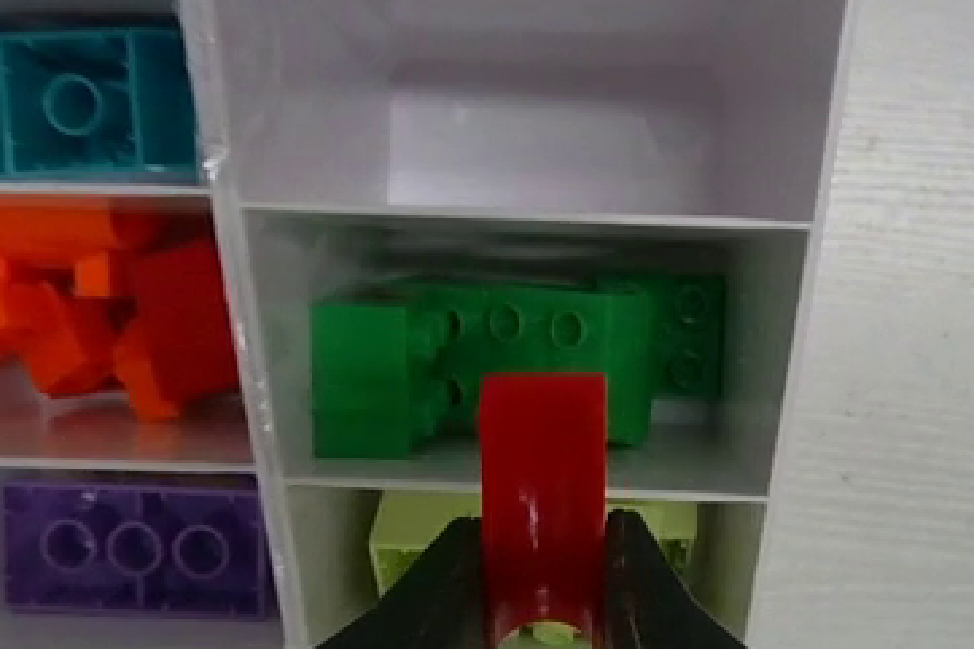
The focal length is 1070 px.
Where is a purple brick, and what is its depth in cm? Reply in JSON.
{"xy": [92, 548], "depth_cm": 24.7}
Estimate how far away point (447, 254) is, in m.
0.250
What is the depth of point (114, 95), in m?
0.239
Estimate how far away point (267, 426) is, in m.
0.195
